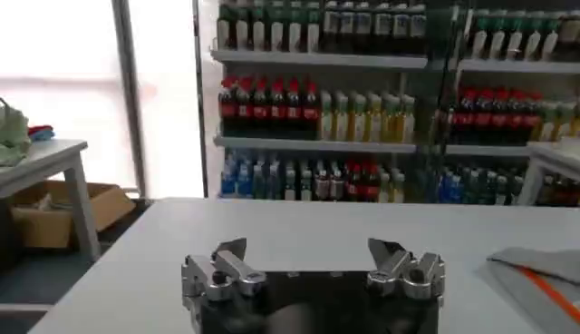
[INFO] the surface at (169, 168) to the surface at (246, 135) dist: 1.0 m
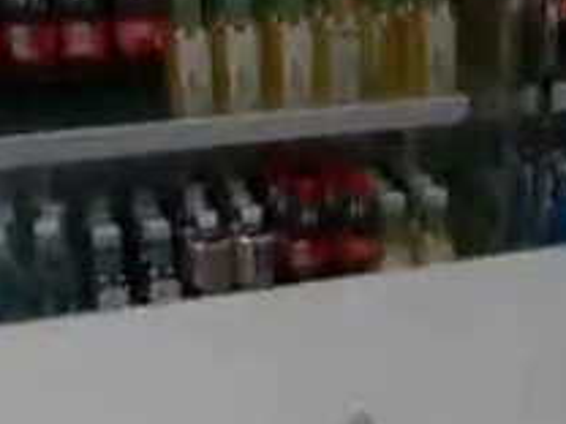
[INFO] the surface at (559, 85) to the surface at (284, 145) dist: 0.4 m
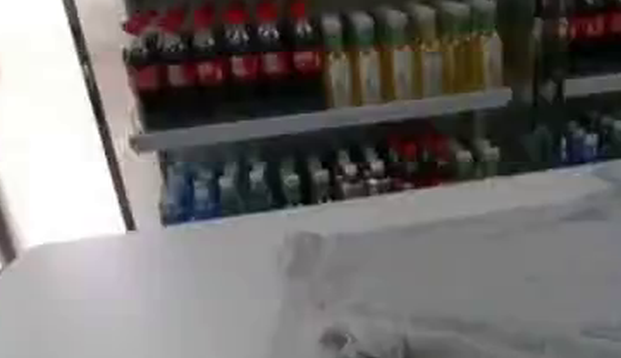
[INFO] the surface at (315, 85) to the surface at (422, 250) dist: 0.9 m
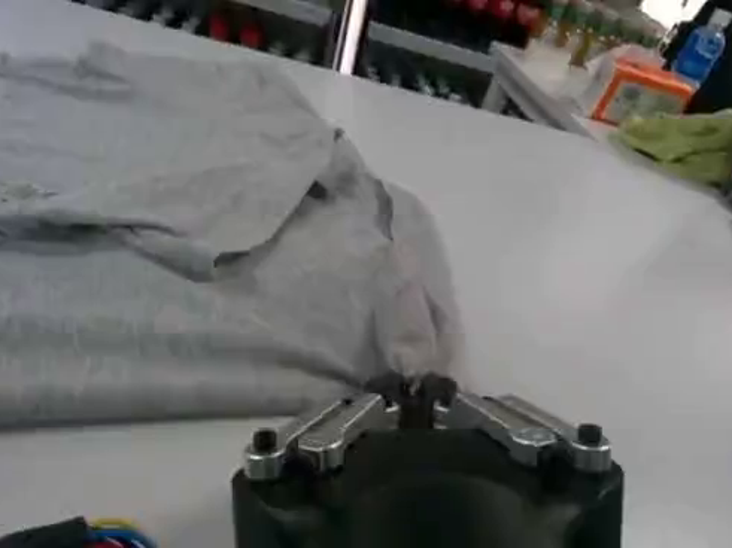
[INFO] the surface at (193, 440) to the surface at (601, 228) dist: 0.4 m
